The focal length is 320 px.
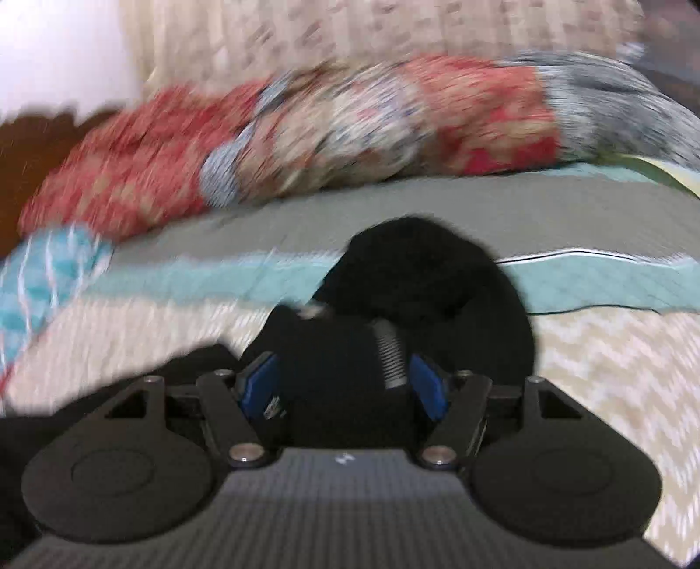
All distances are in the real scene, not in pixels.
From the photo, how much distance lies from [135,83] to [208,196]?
106.1 cm

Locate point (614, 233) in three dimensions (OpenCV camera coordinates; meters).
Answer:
(0.343, -0.058, 0.300)

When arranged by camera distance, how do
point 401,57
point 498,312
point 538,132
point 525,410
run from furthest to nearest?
1. point 401,57
2. point 538,132
3. point 498,312
4. point 525,410

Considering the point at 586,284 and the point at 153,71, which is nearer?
the point at 586,284

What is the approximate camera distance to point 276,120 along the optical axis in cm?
64.1

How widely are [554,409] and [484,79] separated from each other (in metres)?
0.606

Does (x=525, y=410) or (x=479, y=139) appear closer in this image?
(x=525, y=410)

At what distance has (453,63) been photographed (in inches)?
24.06

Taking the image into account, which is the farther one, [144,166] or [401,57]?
[401,57]

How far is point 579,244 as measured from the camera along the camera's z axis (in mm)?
301

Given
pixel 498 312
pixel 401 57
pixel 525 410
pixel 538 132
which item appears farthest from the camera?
pixel 401 57

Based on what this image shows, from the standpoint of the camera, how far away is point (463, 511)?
3.9 centimetres

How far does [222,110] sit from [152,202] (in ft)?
1.291

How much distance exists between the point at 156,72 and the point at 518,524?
64.05 inches

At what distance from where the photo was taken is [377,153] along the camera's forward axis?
53.1cm

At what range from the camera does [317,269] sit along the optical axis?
1.247 ft

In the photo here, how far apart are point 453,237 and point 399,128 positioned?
311mm

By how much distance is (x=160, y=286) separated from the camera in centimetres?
43.4

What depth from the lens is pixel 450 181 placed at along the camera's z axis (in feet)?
1.640

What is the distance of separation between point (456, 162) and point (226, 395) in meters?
0.556

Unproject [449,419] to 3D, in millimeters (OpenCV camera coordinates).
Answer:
(25, 32, 68)

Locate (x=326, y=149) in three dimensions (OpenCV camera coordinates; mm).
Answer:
(-23, -227, 538)

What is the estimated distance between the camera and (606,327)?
0.682 feet
